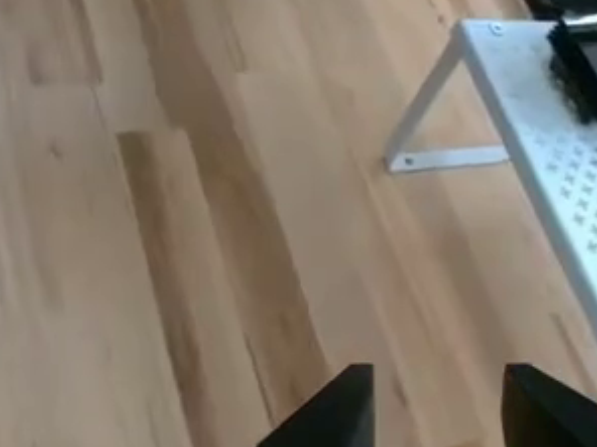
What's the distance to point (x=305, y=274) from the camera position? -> 42.4cm or so.
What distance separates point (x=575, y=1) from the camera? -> The camera is 61.8cm from point (x=575, y=1).
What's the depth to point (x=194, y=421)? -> About 35.9cm from the camera.
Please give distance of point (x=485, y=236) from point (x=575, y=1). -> roughly 29.4cm
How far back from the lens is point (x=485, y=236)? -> Estimated at 48.0cm.
